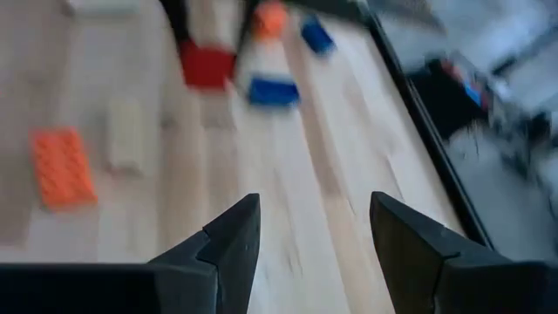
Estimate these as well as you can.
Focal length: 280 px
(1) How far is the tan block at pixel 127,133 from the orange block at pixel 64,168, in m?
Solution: Roughly 0.06 m.
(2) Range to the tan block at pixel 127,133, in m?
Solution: Looks like 0.26 m.
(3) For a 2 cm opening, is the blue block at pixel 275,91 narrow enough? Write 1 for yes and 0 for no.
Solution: 0
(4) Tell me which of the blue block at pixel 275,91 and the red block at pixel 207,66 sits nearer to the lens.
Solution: The red block is closer.
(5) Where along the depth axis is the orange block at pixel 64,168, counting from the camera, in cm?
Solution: About 22 cm.
